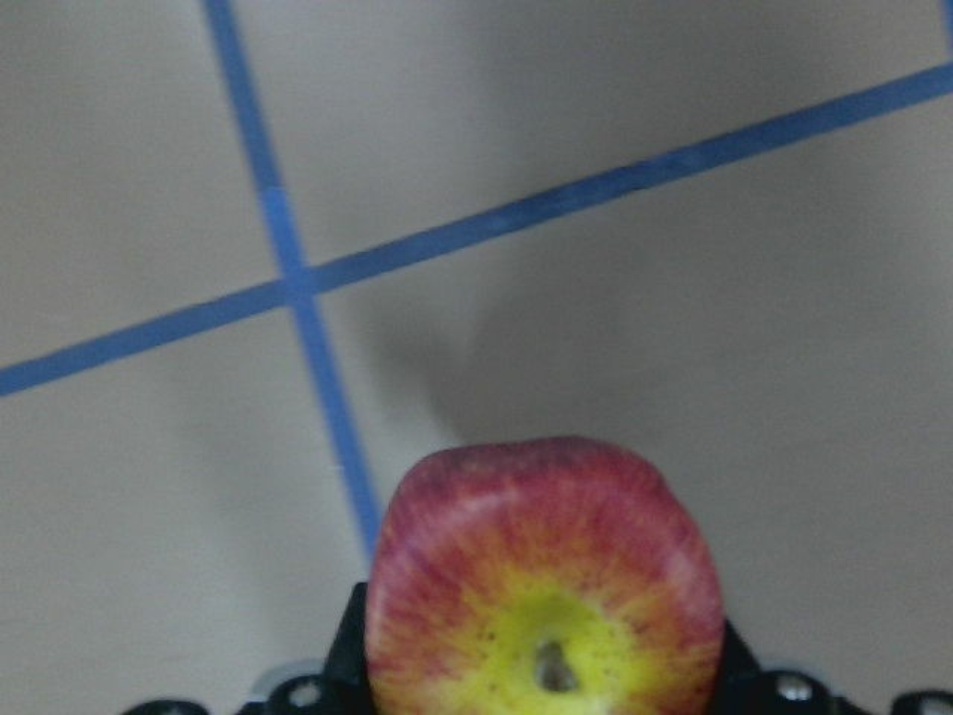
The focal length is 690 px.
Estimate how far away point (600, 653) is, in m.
0.141
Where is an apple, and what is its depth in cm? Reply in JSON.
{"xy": [544, 581], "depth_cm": 14.2}
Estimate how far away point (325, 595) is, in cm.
25.0
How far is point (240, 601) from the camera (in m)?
0.250
